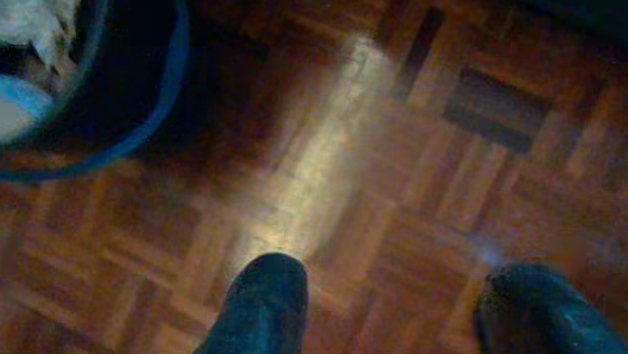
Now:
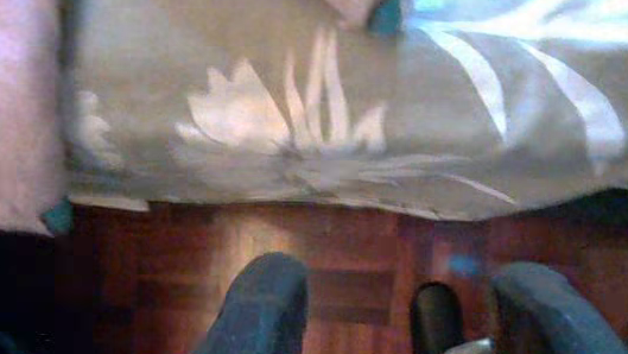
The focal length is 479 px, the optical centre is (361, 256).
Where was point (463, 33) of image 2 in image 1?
out of view
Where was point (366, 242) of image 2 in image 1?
[534, 62]
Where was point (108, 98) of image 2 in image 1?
out of view
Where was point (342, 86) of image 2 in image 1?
out of view
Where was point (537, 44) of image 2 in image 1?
out of view
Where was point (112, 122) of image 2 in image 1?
out of view
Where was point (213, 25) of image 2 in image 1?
out of view
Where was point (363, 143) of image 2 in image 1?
out of view
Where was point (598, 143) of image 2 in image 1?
out of view
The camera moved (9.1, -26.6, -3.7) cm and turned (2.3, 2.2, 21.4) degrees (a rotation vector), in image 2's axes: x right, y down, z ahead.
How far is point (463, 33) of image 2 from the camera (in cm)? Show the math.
In image 1: out of view, so can't triangulate
Depth by eye ≈ 23.0 cm
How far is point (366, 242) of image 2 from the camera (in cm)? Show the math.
In image 1: (534, 62)
Lens distortion: small
Corrected for the turn = (534, 62) rotated by (-2.3, -2.2, -21.4) degrees = (435, 41)
Parallax in y = 41 - 242 = -201 px
Pixels from centre = 41 - 256 = -215 px
Depth = (focal length * move down - pixels from centre * move ahead) / parallax = (479 * (-26.6) - (-215) * (-3.7)) / (-201) = (-12741.4 - 795.5) / (-201) = -13536.9 / (-201) = 67.3 cm
